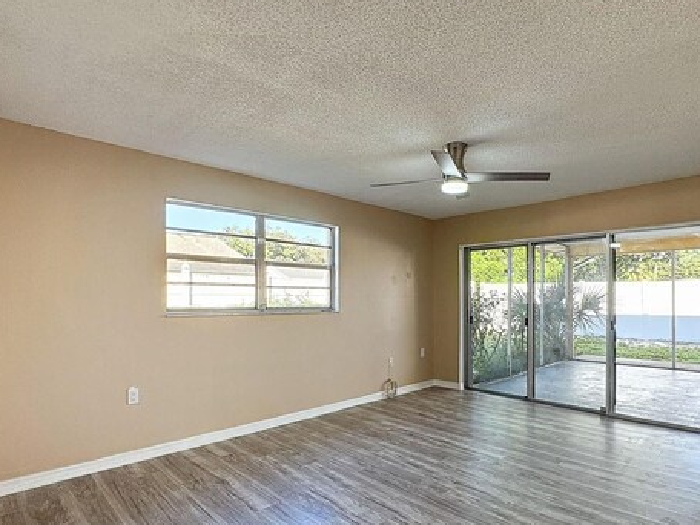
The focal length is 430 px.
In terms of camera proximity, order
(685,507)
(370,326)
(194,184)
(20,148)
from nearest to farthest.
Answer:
(685,507) → (20,148) → (194,184) → (370,326)

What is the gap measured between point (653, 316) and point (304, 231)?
3.99 meters

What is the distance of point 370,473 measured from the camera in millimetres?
3012

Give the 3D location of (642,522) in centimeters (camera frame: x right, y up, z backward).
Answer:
(166, -148, -227)

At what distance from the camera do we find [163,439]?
136 inches

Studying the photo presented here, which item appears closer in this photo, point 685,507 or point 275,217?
point 685,507

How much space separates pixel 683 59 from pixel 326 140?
2154 millimetres

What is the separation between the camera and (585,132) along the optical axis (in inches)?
121

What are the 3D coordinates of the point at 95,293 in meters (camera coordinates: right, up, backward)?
(-1.90, -0.25, -3.24)

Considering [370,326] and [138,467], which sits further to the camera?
[370,326]

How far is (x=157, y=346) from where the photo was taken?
3511 millimetres

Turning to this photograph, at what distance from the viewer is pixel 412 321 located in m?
5.90

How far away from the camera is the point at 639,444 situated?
354 cm

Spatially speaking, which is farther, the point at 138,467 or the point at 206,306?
the point at 206,306

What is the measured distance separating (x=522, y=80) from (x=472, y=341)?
4147mm

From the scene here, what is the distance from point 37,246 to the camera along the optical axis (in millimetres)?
3026

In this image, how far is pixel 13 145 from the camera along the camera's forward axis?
9.82 feet

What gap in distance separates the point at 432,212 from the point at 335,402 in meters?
2.82

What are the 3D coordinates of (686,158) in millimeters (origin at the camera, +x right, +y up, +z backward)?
(2814, 848, -3604)

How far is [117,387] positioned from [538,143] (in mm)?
3706

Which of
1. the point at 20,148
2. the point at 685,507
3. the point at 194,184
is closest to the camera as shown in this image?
the point at 685,507

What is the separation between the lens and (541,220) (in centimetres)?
513

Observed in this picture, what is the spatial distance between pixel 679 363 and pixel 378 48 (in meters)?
5.62
